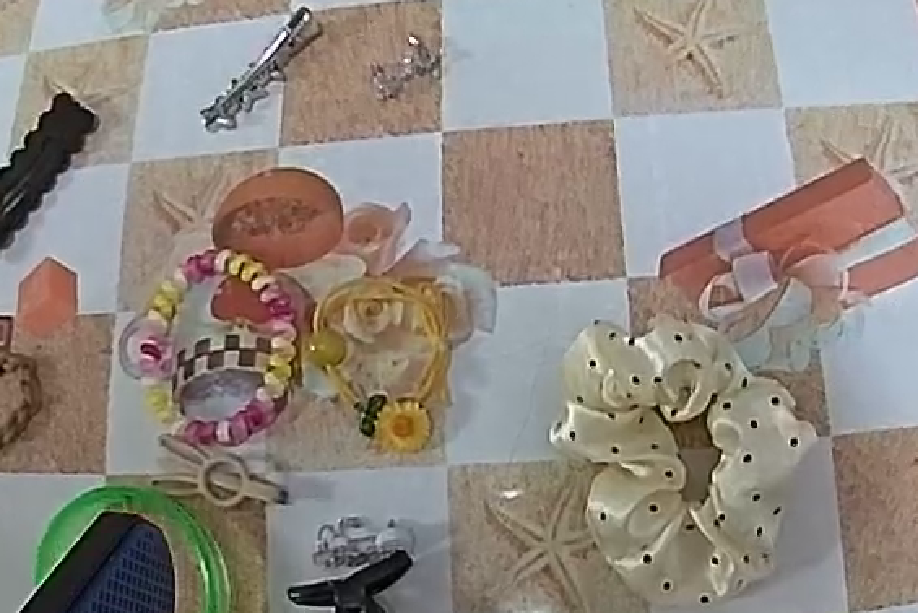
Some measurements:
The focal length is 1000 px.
<question>To bring the cream scrunchie horizontally closer to the silver clip at (296, 34), is moving it rightward in the image the wrong way?
a) yes
b) no</question>
<answer>a) yes</answer>
<question>Coming at the silver clip at (296, 34) from the same side as the cream scrunchie: is that the right or left in the camera image?
a) right
b) left</question>
<answer>a) right</answer>
